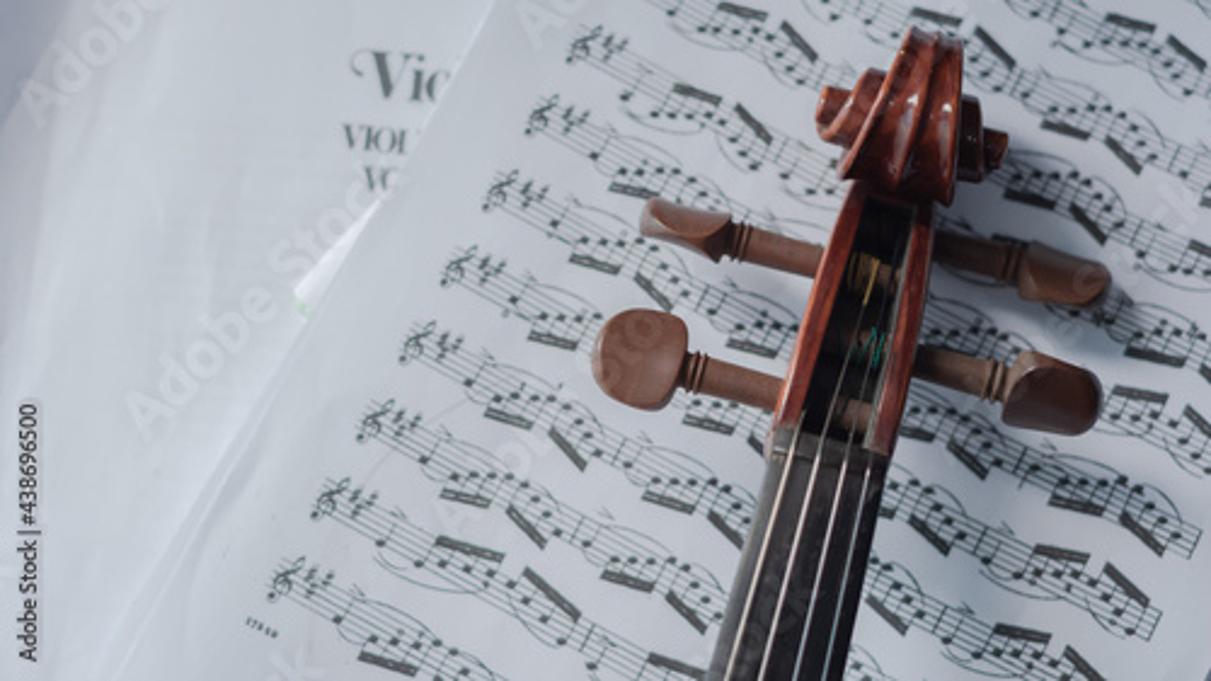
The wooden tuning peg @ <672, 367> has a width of 0.017 metres.
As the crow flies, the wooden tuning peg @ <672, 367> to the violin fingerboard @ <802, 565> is 0.048 metres.
